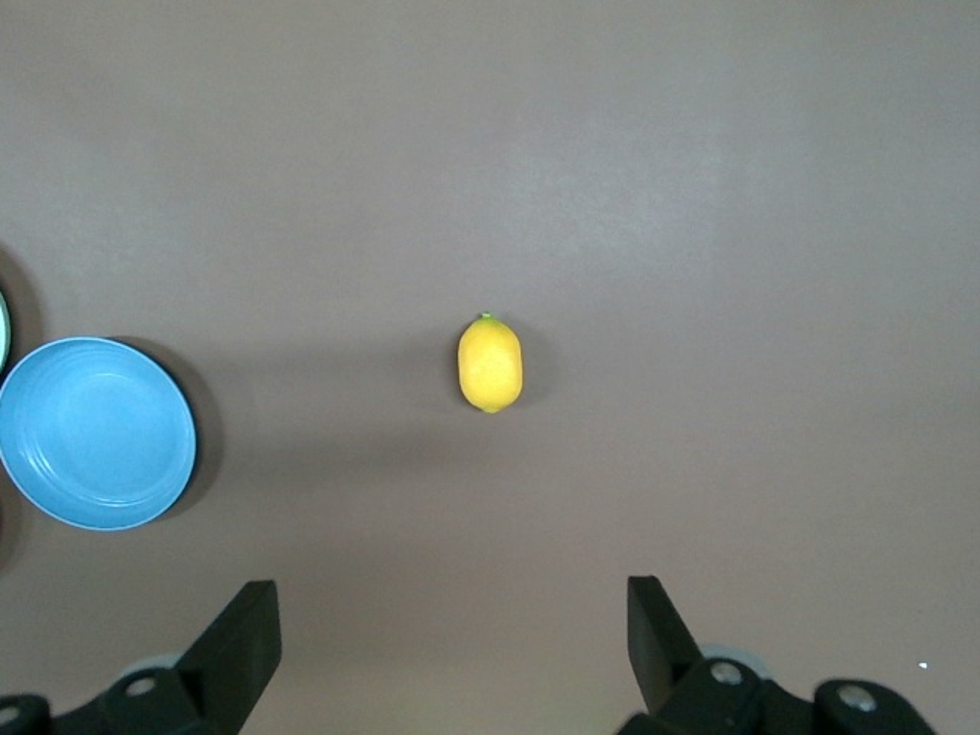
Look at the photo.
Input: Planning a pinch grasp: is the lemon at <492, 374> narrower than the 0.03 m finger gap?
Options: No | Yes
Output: No
